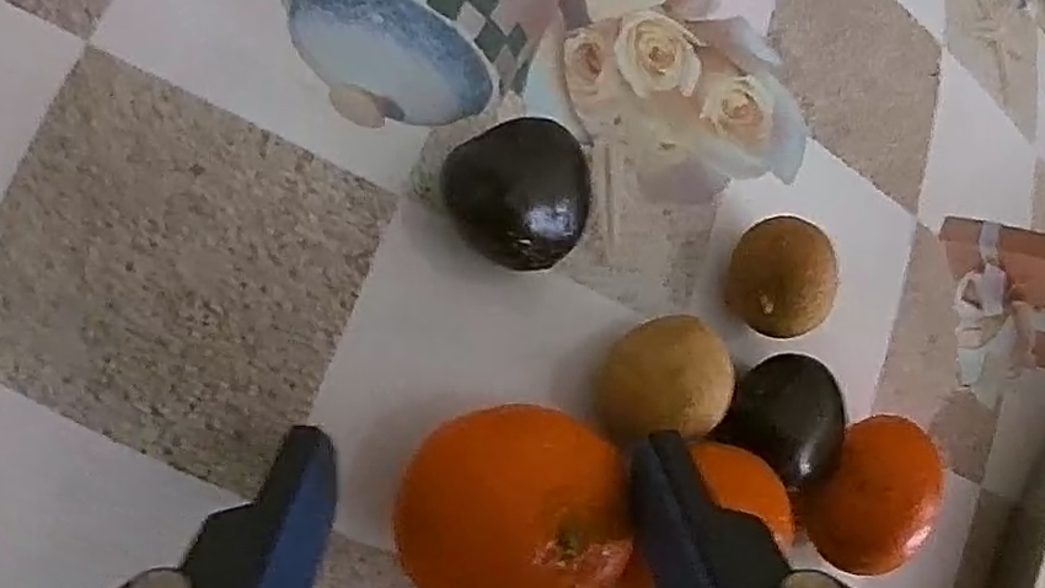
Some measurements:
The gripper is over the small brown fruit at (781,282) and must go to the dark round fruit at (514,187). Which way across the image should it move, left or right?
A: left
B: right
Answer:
A
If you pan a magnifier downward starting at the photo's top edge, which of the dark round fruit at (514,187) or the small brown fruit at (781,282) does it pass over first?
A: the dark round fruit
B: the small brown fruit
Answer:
A
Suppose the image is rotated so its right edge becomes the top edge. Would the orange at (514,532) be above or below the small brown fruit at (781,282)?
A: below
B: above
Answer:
A
